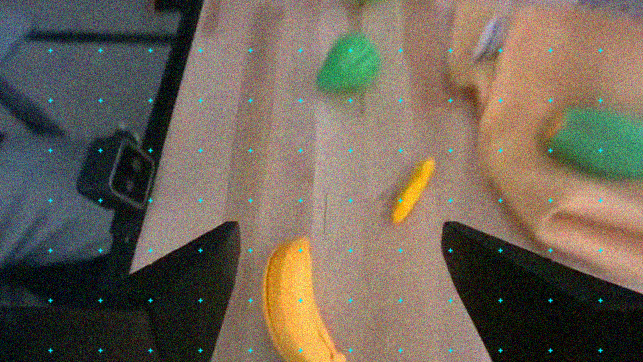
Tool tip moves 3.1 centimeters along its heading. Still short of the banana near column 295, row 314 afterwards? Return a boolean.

true

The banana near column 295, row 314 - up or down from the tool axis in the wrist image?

down

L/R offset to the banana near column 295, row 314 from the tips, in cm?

2.6 to the left

